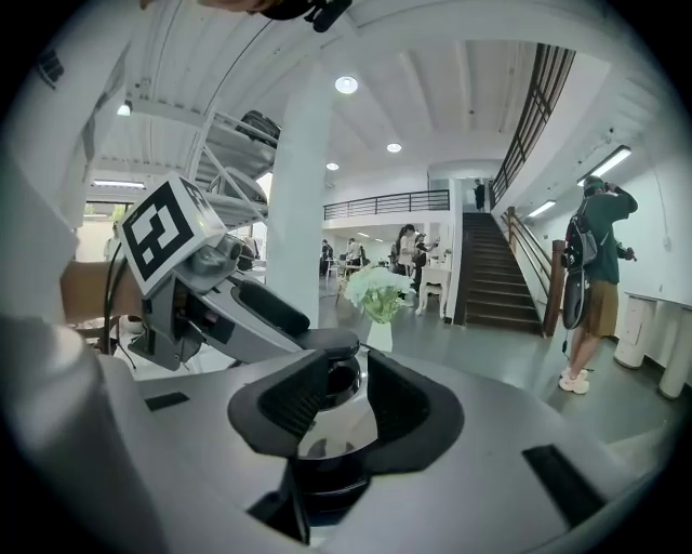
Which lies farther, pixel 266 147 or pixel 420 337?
pixel 420 337

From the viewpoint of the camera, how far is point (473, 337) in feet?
5.469

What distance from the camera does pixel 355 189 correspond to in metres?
7.335

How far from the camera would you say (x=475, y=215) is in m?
4.645

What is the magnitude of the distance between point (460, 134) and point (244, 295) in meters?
8.439

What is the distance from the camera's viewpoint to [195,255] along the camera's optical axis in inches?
3.76

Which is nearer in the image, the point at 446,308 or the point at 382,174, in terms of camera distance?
the point at 446,308

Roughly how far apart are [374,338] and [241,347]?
0.375 meters

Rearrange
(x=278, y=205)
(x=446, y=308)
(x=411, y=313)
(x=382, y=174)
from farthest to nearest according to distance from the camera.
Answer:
1. (x=382, y=174)
2. (x=411, y=313)
3. (x=446, y=308)
4. (x=278, y=205)

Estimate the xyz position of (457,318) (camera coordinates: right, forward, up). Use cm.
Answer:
(154.8, 200.6, -66.8)

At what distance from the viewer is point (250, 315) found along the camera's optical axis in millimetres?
115

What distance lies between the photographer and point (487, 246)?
319.8 cm

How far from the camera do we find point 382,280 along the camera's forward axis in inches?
14.56

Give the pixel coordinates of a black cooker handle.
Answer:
[324,483]

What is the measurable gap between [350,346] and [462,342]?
210.7cm

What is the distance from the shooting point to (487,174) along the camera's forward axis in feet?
15.910

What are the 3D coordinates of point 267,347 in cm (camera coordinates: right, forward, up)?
(-5.9, 10.7, -5.6)

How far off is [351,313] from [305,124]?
2.485 meters
